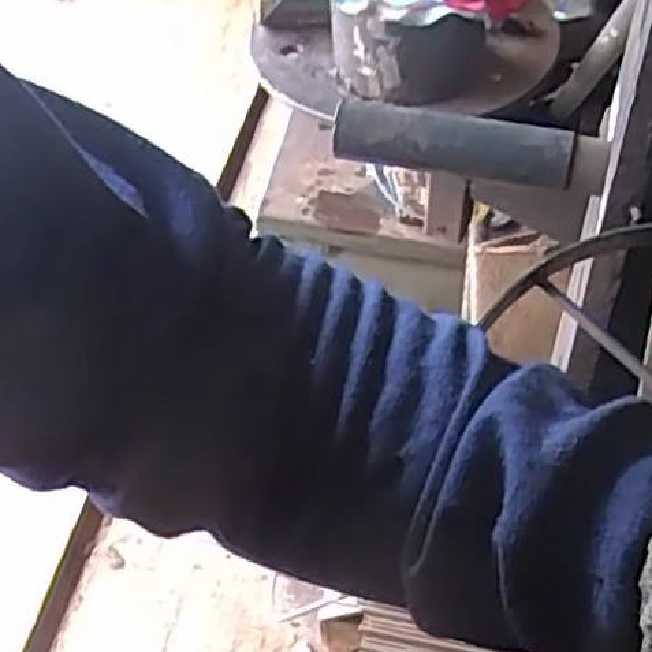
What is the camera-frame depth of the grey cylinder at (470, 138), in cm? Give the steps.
Edge pixels: (334, 126), (574, 163)
True size across the view ≈ 13.7 cm
Apparent size = √((574 − 334)² + (163 − 126)²) = 243 px
Focal length ≈ 940 px
Distance = focal length × true size ÷ apparent size = 940 × 13.7 ÷ 243 = 53.0 cm
